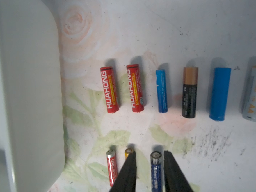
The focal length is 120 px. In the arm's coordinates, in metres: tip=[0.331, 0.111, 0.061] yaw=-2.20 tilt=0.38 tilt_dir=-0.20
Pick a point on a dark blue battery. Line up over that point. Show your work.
Dark blue battery: pixel (156, 170)
Where the gripper would land: (153, 127)
Offset right in the image: about 0.005 m
Offset up in the image: about -0.043 m
Image right, in the arm's axes = (cos(yaw), sin(yaw)) = (cos(-2.20), sin(-2.20)) = (-0.589, -0.808)
Image up, in the arm's axes = (-sin(yaw), cos(yaw)) = (0.808, -0.589)
Move = offset right * image right + offset up * image up = 0.005 * (-0.589, -0.808) + (-0.043) * (0.808, -0.589) = (-0.038, 0.021) m
Target = tip + move = (0.331, 0.111) + (-0.038, 0.021) = (0.293, 0.132) m
Distance to move = sqrt((-0.038)^2 + 0.021^2) = 0.043 m
Lined up to begin with (within 0.02 m)? 0.043 >= 0.02, so no
